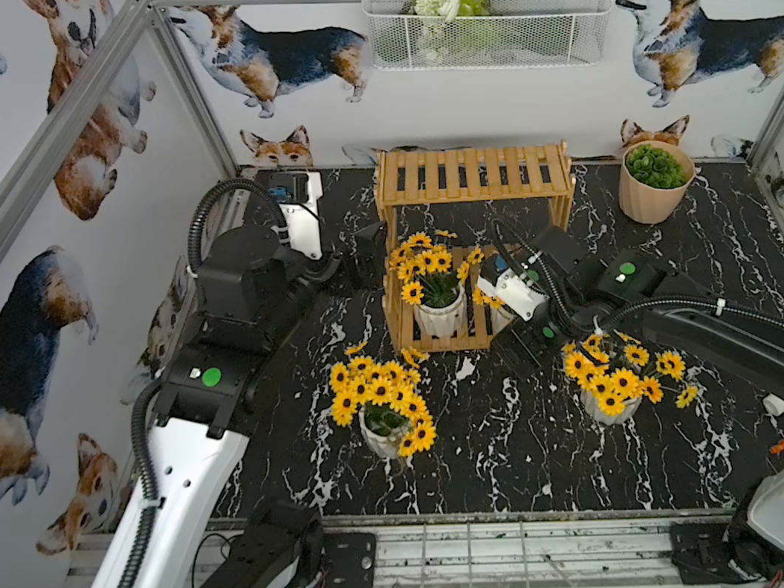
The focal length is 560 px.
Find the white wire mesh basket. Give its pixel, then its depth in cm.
(552, 18), 86.0 cm
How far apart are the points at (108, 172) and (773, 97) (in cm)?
122.3
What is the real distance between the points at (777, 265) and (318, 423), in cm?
88.2
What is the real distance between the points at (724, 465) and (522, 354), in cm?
40.4
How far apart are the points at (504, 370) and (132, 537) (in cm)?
41.0
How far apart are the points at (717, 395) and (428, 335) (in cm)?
48.6
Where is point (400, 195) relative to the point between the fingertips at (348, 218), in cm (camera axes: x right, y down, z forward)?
4.7, -3.4, 13.8
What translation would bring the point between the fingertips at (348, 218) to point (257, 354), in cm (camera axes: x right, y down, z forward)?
-4.1, 12.0, -18.1
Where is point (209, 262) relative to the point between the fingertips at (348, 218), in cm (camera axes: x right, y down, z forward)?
-6.9, 3.5, -21.2
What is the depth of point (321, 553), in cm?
69.3
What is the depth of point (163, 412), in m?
0.45
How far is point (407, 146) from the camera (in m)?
1.23
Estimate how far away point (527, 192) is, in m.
0.82
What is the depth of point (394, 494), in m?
0.81
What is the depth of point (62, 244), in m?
0.74
